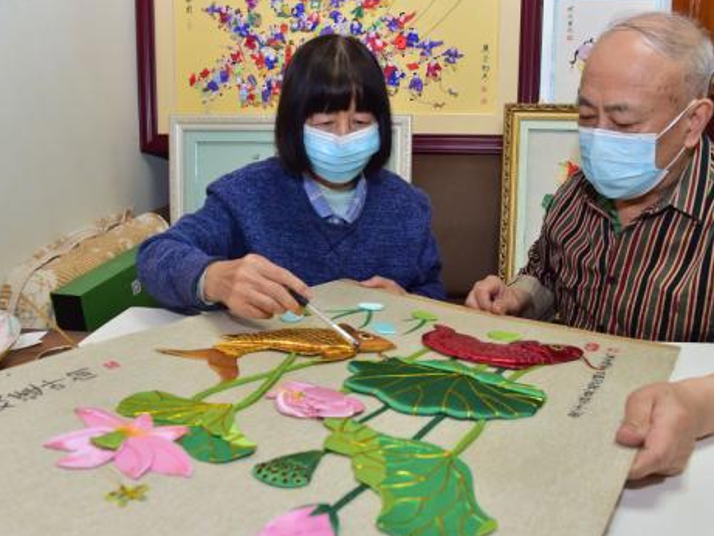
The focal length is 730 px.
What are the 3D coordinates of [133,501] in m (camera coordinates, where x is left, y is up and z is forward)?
(0.17, -0.18, 0.58)

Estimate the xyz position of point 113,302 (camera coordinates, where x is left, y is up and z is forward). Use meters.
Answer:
(0.51, -0.07, 1.56)

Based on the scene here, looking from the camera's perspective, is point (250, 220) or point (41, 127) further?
point (41, 127)

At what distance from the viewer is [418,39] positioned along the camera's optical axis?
6.45 feet

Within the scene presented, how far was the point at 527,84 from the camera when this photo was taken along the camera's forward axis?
1951 millimetres

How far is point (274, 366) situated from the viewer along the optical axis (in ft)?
2.87

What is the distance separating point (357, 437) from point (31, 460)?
28 cm

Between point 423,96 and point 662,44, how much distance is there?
956mm

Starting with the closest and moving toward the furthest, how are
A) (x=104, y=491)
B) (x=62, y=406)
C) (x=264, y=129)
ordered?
(x=104, y=491) → (x=62, y=406) → (x=264, y=129)

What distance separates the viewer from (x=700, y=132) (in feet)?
3.73

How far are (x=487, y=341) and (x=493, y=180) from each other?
115 centimetres

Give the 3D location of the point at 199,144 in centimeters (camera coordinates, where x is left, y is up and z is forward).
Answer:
(42, 32, 197)

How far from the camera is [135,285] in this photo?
1.65m

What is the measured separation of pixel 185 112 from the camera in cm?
205

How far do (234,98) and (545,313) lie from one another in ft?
3.56

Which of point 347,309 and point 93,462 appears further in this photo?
point 347,309

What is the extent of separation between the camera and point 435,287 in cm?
149

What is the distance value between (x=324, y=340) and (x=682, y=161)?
66cm

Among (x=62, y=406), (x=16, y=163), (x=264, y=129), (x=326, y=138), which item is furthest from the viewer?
(x=264, y=129)

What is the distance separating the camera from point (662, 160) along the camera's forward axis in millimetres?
1136

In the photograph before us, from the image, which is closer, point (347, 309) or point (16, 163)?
point (347, 309)

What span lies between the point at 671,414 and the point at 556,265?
26.6 inches

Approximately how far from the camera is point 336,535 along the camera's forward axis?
54 cm
